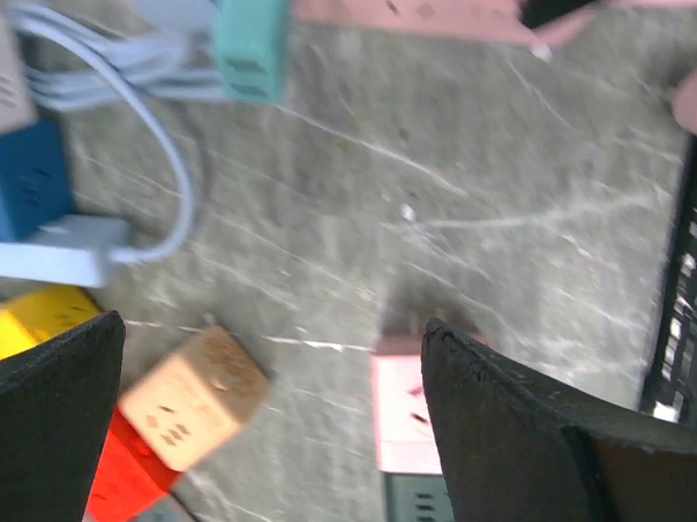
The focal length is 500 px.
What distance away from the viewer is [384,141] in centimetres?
28.6

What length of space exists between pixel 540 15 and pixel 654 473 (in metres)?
0.199

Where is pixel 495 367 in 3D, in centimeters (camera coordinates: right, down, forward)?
(3.0, 2.2, 10.6)

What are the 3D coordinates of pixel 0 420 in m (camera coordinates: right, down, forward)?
(-0.059, 0.027, 0.078)

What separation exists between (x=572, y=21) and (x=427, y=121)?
84 millimetres

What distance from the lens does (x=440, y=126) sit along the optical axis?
0.281 meters

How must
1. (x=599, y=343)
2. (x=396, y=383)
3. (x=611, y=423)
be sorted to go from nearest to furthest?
(x=611, y=423)
(x=396, y=383)
(x=599, y=343)

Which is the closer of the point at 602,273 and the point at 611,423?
the point at 611,423

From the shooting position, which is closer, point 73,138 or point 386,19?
point 386,19

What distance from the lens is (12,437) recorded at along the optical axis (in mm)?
81

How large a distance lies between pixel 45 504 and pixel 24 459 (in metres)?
0.014

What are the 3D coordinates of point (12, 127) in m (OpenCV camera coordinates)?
(-0.189, -0.076, 0.260)

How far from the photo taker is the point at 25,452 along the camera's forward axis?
0.086 m

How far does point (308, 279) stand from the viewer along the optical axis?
30.5cm

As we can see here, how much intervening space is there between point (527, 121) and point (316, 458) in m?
0.239

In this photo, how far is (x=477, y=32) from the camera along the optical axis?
226mm

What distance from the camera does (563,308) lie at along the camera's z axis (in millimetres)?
291

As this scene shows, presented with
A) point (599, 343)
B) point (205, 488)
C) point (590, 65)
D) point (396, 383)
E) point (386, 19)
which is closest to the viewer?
point (386, 19)

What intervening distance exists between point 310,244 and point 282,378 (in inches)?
3.54

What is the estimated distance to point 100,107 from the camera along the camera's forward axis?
301mm

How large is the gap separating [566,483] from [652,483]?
0.018m

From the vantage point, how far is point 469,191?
0.285 meters

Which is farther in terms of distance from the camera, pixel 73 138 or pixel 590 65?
pixel 73 138
